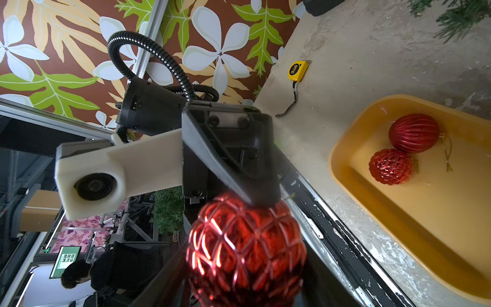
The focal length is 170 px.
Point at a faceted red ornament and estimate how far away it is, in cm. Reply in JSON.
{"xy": [246, 253], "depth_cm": 6.7}
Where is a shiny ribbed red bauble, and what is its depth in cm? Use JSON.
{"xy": [391, 163], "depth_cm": 26.6}
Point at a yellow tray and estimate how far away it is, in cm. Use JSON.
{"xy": [433, 211], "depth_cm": 25.3}
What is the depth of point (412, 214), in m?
0.270
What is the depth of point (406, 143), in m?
0.261
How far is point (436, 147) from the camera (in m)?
0.265
